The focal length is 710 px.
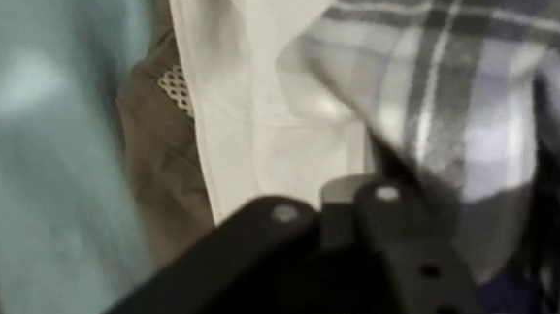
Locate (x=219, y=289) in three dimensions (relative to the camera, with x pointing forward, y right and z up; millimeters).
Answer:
(103, -8, -19)

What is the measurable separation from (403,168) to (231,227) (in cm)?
3.9

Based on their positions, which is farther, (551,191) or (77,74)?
(77,74)

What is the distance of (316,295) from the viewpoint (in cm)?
12.2

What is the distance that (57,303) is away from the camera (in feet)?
0.93

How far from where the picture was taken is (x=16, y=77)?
23.4 centimetres

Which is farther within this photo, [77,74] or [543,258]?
[77,74]

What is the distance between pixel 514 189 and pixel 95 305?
0.664 feet

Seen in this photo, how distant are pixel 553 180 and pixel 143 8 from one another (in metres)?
0.15

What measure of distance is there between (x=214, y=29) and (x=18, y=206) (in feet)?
0.32

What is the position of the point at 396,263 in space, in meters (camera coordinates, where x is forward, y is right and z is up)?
(0.101, 0.017, -0.015)

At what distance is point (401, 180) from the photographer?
13.7 centimetres

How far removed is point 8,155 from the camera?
0.25 meters

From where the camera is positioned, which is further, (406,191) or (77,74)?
(77,74)

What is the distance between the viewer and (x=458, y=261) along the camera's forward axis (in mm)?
101

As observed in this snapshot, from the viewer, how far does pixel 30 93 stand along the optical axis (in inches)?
9.34

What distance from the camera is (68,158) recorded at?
0.25 metres

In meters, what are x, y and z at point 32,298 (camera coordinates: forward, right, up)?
(0.279, -0.092, -0.052)

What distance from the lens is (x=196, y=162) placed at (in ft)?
0.84

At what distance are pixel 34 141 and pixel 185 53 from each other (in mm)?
62

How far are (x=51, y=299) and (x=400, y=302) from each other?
0.22m
